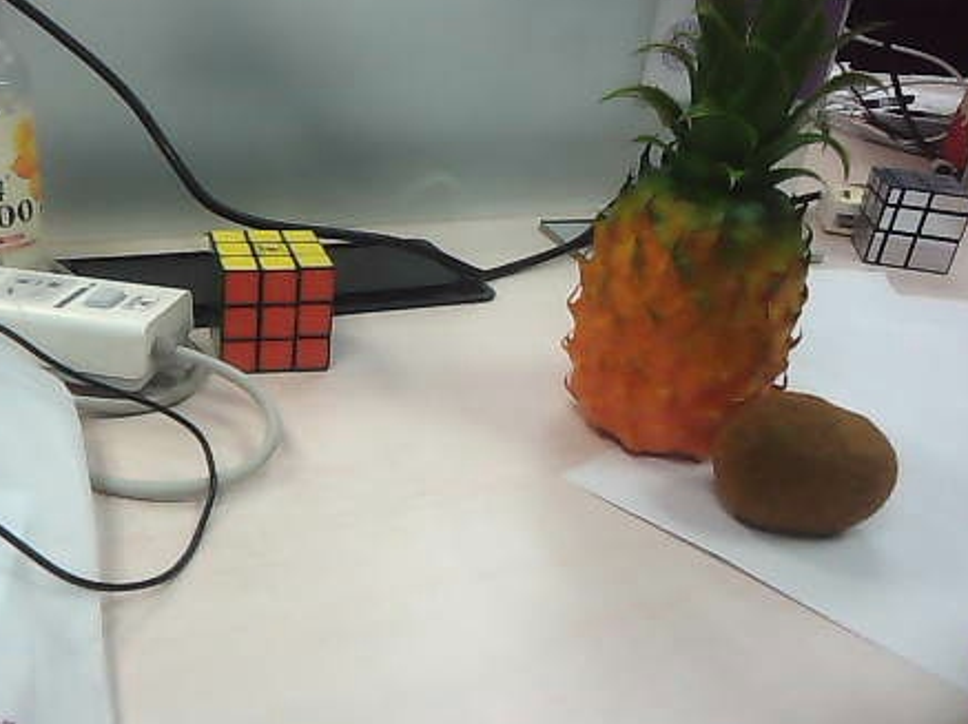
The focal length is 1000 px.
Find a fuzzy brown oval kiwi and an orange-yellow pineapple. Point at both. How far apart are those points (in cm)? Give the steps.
Fuzzy brown oval kiwi: pixel (807, 459), depth ≈ 39.6 cm
Orange-yellow pineapple: pixel (685, 315), depth ≈ 42.6 cm
Offset in the image plane ≈ 7.0 cm
Depth offset = 42.6 − 39.6 = 3.0 cm
Straight-line distance = √(offset in the image plane² + depth offset²) = √(7.0² + 3.0²) = 7.6 cm
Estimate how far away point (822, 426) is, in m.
0.400
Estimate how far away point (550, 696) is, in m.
0.331
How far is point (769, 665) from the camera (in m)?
0.350
